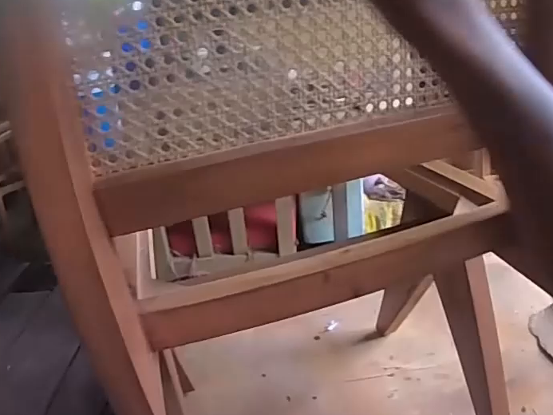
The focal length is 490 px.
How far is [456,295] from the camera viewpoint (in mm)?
689

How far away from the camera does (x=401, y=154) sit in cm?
46.0

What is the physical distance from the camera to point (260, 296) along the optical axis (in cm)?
45.5

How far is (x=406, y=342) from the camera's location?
101.8 cm

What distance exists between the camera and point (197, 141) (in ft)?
1.215

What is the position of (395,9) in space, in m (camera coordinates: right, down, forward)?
(0.068, -0.113, 0.259)

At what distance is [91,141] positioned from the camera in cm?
34.1

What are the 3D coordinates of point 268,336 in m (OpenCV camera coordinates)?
(-0.019, 0.294, 1.097)

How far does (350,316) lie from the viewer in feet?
3.665

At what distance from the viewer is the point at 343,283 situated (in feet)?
1.563

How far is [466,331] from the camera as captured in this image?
675 mm
